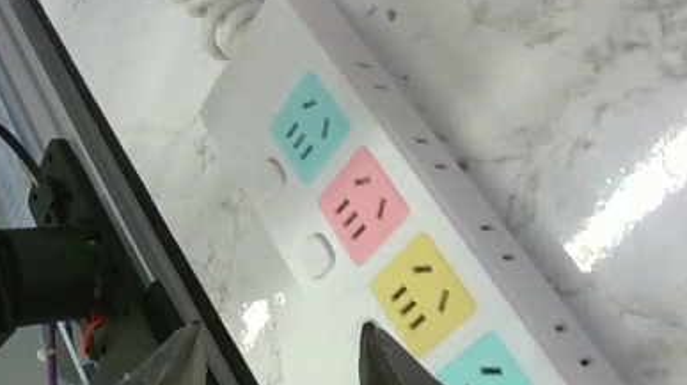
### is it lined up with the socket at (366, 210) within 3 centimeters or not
No

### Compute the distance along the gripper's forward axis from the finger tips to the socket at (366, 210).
9.9 centimeters ahead.

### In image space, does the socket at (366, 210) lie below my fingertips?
No.

